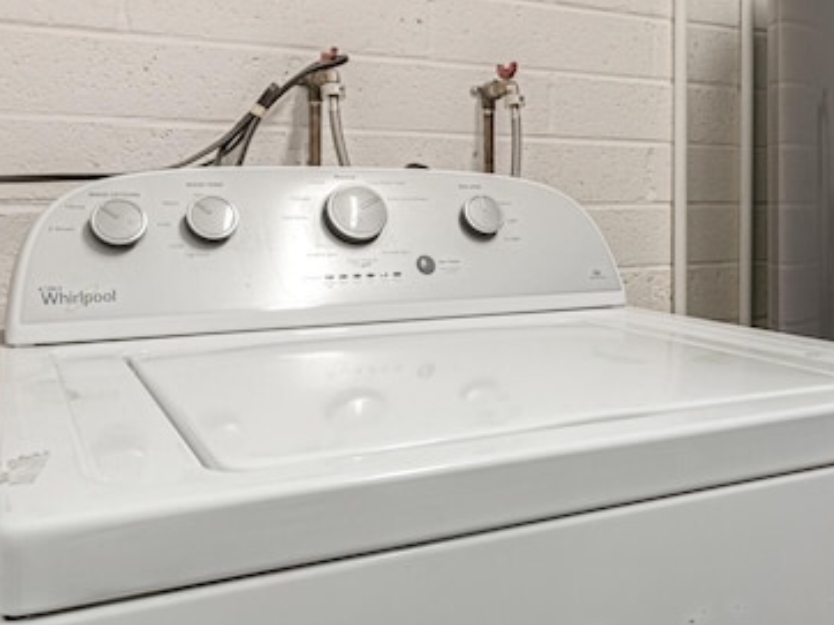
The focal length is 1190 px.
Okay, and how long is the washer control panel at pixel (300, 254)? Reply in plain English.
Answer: Maybe 0.63 meters.
